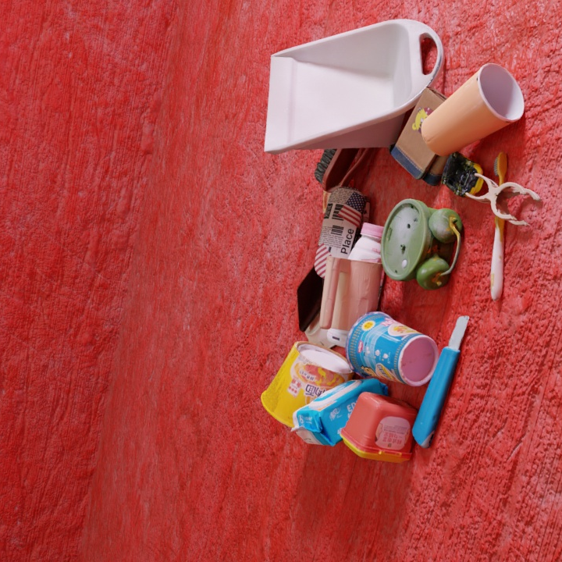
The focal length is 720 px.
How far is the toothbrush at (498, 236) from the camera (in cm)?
89.5
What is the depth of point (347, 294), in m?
1.00
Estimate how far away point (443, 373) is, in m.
0.94
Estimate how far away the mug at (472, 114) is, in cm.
91.7
